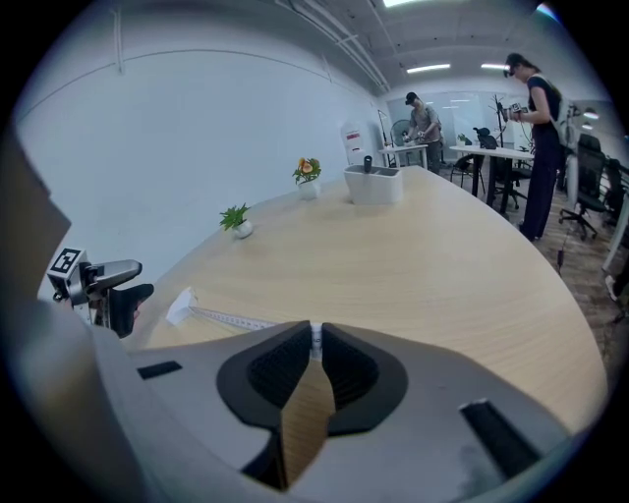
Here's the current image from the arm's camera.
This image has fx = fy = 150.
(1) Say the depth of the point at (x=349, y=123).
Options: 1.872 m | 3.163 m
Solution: 1.872 m
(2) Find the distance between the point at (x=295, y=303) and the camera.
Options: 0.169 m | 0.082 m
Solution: 0.169 m
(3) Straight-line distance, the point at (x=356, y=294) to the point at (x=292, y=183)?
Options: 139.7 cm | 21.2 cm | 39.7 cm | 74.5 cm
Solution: 139.7 cm
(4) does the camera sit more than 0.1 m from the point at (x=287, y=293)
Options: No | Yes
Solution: Yes
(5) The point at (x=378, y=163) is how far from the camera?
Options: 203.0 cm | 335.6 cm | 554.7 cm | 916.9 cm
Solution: 335.6 cm
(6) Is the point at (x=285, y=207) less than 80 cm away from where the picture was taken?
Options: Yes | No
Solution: Yes
